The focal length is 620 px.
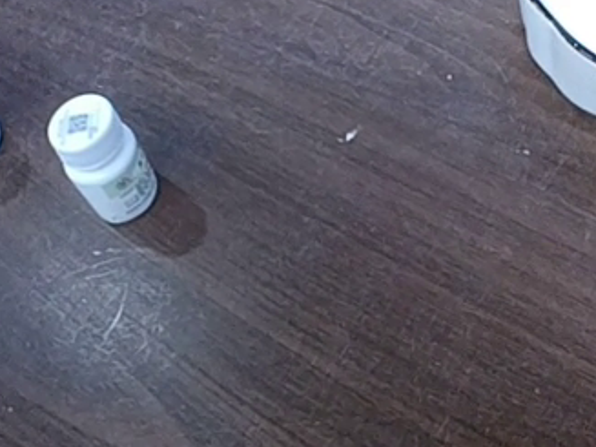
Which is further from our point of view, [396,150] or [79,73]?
[79,73]

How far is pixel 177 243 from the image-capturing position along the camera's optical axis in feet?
0.779

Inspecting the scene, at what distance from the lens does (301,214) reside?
23.7cm

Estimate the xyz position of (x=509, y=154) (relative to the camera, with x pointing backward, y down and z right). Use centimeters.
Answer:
(-23.9, -2.8, 8.5)

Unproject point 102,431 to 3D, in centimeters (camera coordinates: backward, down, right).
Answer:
(-20.6, 7.3, -7.1)

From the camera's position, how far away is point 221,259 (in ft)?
0.761

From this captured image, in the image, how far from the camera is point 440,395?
0.198m

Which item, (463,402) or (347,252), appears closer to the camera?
(463,402)

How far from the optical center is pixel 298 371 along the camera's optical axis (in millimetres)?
208

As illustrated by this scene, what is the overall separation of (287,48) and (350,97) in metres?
0.043

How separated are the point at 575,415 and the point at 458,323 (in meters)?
0.052

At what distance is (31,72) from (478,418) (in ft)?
0.874

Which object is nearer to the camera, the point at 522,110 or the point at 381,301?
the point at 381,301

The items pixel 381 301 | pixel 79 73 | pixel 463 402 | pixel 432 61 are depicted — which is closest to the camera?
pixel 463 402

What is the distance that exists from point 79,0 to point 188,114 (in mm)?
119

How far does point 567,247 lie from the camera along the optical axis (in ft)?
0.713

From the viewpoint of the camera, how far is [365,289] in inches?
8.65

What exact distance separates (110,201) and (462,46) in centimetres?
16.8

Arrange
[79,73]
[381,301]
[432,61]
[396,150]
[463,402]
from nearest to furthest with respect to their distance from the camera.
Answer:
[463,402] → [381,301] → [396,150] → [432,61] → [79,73]

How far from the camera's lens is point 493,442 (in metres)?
0.188

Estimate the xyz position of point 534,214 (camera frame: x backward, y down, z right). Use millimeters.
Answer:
(-225, -4, 91)

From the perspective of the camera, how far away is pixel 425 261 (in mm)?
222
